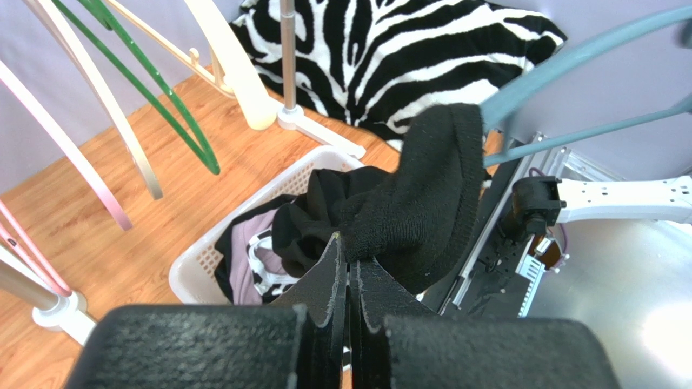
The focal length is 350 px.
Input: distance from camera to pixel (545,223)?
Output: 58.9cm
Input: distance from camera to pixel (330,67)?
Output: 75.1cm
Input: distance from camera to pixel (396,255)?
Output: 13.2cm
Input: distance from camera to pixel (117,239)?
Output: 60.0cm
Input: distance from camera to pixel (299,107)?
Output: 77.5cm
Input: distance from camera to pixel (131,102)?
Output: 73.1cm
